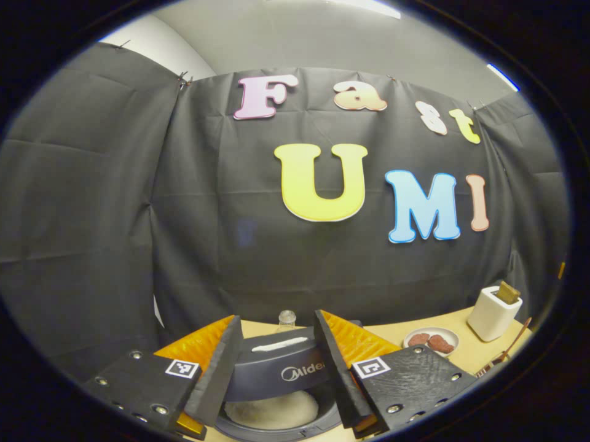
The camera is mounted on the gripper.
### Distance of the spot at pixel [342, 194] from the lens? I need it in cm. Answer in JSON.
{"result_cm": 68.7}

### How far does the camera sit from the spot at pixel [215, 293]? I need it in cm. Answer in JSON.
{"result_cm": 67.6}

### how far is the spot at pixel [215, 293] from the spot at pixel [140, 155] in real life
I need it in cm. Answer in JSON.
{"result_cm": 72.6}

